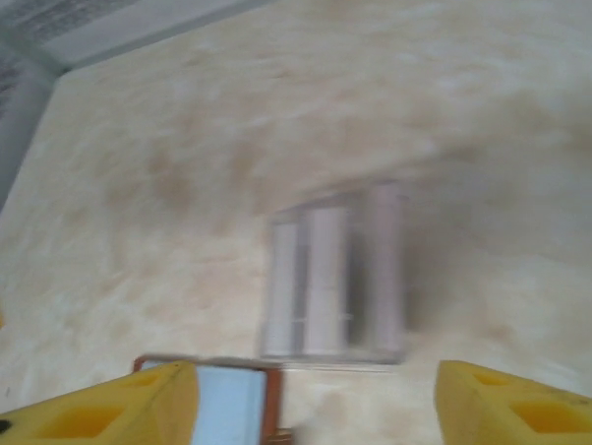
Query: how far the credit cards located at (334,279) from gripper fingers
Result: I'd put it at 12.5 cm.
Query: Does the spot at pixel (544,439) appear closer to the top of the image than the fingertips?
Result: Nope.
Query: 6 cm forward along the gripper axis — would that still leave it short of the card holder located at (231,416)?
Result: yep
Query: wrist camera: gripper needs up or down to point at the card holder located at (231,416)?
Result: The answer is down.
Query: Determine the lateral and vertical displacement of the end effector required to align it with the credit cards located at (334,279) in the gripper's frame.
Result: Move 1.1 cm right and 4.5 cm down.
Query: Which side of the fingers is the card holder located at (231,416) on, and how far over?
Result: 6.1 cm left, approximately.
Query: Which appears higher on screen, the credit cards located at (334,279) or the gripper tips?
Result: The credit cards located at (334,279) is higher in the photo.
